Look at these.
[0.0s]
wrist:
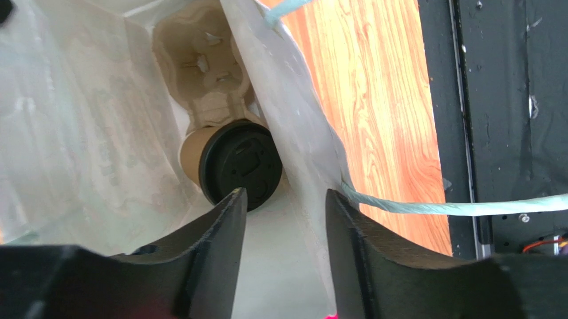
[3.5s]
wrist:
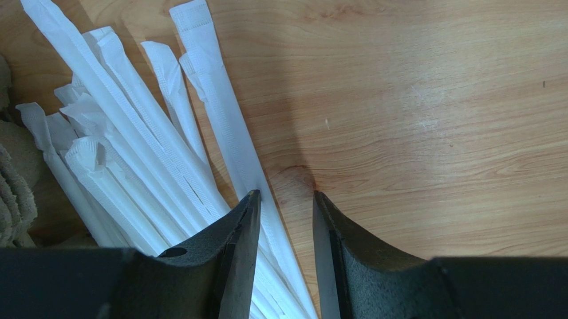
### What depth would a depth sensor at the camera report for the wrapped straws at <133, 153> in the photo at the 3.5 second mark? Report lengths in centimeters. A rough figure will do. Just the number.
14

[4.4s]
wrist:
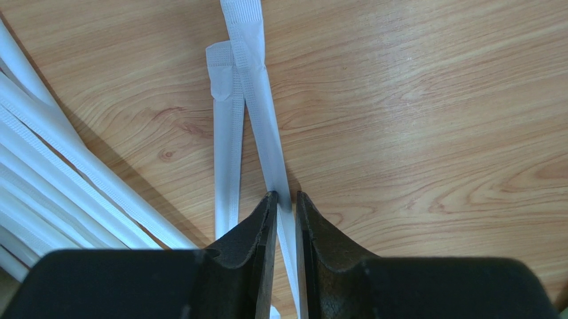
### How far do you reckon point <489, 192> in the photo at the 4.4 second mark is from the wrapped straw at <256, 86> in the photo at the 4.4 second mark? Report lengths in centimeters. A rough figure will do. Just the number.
14

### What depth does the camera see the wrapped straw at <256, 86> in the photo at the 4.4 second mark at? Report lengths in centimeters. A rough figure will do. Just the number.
12

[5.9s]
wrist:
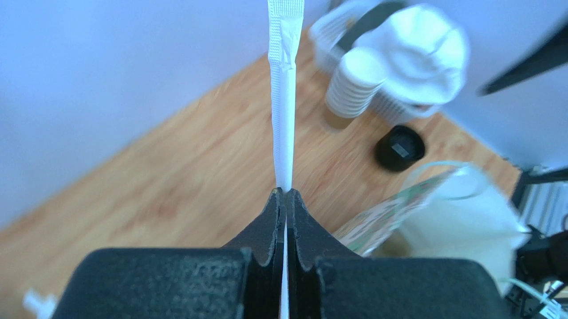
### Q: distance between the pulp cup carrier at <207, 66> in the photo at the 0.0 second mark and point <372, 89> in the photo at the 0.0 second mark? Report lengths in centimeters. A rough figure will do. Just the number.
20

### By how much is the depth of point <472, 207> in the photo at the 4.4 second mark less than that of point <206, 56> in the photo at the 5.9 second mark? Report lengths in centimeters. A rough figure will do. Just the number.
42

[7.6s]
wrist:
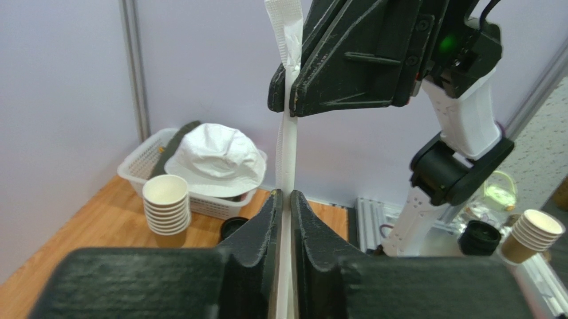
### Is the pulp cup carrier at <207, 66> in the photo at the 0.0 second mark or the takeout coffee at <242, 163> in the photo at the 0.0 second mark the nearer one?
takeout coffee

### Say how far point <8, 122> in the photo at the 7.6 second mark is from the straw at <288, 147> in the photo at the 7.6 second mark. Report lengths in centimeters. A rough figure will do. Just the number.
61

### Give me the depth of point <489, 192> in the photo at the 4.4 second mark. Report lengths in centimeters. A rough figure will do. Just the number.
16

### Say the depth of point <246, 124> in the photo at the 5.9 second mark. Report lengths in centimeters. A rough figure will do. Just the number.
65

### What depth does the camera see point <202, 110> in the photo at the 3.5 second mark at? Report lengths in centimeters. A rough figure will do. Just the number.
14

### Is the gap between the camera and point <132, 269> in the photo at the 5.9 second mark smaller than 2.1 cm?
No

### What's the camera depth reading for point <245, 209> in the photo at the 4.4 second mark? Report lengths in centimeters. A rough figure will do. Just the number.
16

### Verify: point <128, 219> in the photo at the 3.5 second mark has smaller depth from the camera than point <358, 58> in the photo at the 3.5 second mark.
No

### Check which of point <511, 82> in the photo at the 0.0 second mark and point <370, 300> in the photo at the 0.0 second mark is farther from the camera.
point <511, 82> in the photo at the 0.0 second mark

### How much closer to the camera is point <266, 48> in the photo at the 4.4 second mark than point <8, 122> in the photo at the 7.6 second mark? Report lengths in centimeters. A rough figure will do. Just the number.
39

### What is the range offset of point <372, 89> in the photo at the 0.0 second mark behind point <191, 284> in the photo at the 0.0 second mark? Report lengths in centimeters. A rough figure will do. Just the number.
28

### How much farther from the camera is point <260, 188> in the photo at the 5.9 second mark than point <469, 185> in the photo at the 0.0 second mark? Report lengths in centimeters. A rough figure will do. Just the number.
22

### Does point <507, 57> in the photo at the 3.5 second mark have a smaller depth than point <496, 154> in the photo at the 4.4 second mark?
Yes

